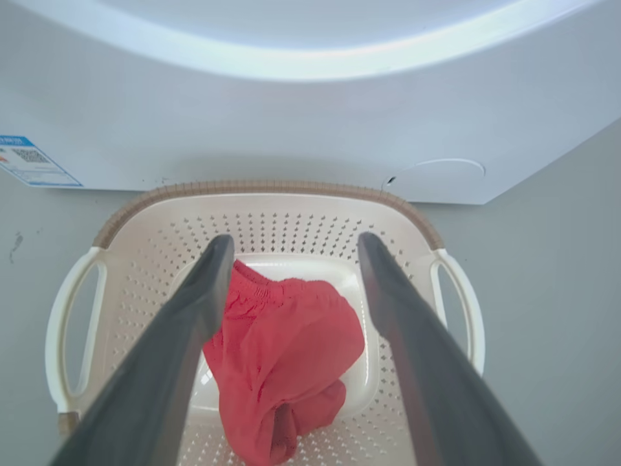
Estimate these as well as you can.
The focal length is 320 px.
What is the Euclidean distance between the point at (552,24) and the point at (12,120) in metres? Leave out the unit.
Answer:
0.421
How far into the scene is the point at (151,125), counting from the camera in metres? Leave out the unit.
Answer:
0.272
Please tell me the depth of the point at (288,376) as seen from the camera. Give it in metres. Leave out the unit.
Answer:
0.275
